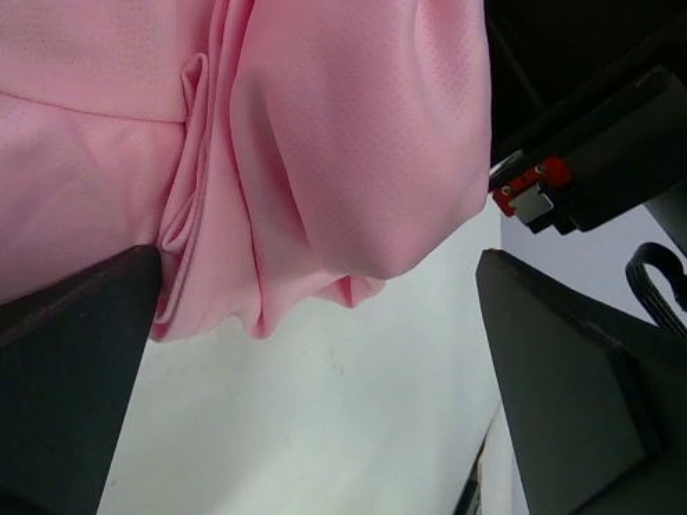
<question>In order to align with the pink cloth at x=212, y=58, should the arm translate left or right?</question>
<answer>Left.</answer>
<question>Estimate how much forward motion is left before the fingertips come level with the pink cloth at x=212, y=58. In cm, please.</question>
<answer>4.5 centimetres.</answer>
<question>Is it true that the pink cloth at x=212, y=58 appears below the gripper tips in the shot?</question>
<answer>No.</answer>
